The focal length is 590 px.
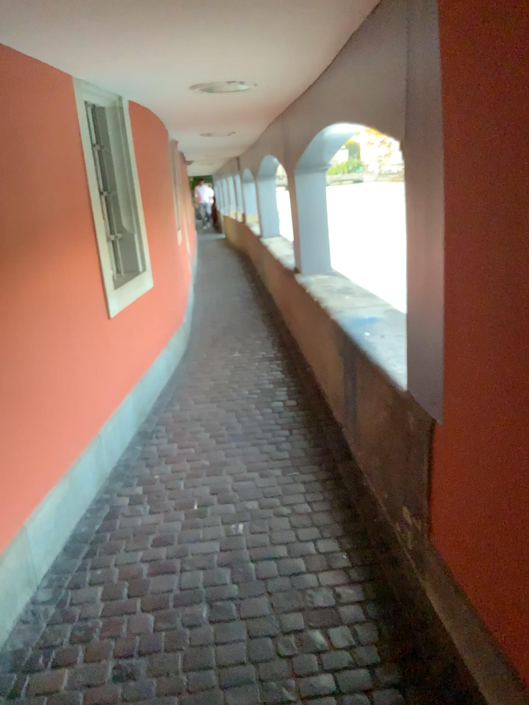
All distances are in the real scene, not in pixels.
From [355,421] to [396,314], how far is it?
755 millimetres

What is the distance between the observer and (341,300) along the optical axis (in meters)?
3.78

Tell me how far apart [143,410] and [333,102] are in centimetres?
214

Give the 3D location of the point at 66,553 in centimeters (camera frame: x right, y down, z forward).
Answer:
(-81, 86, 244)

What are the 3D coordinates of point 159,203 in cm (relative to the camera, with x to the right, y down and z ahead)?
(-79, -108, 455)

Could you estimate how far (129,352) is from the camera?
366 cm

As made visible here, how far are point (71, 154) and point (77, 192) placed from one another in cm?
18

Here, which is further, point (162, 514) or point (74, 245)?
point (74, 245)

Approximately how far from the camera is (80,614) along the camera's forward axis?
2.08 m

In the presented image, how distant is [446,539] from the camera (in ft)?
6.00

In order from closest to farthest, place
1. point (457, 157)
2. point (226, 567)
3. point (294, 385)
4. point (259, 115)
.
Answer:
point (457, 157) < point (226, 567) < point (294, 385) < point (259, 115)

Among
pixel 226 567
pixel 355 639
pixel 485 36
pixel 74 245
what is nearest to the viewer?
pixel 485 36

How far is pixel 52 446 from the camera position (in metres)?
2.45

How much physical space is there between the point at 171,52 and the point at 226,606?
221cm

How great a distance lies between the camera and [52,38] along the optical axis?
7.23 feet

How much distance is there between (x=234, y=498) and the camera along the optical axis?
9.00 ft

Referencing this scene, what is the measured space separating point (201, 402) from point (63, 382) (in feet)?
4.87

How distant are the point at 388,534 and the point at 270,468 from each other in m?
0.82

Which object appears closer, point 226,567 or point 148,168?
point 226,567

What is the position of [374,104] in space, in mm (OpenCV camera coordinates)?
(429, -924, 2279)

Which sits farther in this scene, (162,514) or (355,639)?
(162,514)

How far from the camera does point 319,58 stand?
2744mm

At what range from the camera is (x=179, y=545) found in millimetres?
2420
